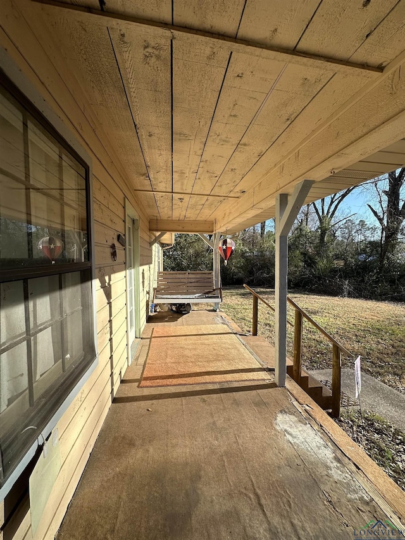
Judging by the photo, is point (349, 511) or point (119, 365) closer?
point (349, 511)

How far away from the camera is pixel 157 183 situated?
8.82ft

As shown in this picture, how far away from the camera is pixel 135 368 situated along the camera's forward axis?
2.59 meters

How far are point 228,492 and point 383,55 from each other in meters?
2.27

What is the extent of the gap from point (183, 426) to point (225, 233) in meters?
4.56

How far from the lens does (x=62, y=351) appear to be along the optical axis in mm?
1047

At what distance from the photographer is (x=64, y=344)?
1061 millimetres

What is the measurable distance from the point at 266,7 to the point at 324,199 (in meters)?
17.2

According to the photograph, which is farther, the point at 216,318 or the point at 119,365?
the point at 216,318

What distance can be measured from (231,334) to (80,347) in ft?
9.62

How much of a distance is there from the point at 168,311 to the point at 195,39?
18.6ft

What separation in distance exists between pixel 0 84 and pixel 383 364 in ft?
17.4

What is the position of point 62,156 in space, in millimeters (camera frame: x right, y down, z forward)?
(-652, -530, 1032)

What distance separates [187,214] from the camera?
15.2 feet

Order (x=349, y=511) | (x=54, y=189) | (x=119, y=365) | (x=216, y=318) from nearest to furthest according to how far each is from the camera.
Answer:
1. (x=54, y=189)
2. (x=349, y=511)
3. (x=119, y=365)
4. (x=216, y=318)

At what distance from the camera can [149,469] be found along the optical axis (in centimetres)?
136

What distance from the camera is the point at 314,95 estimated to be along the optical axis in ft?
3.95

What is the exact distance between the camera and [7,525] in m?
0.67

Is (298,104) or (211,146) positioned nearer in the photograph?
(298,104)

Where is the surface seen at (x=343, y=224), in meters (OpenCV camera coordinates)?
(8.28, -2.67, 12.98)

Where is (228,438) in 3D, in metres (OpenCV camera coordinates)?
(0.19, 1.22, 1.61)

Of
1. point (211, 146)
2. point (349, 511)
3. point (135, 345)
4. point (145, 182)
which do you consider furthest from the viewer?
point (135, 345)

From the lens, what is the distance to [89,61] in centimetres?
103
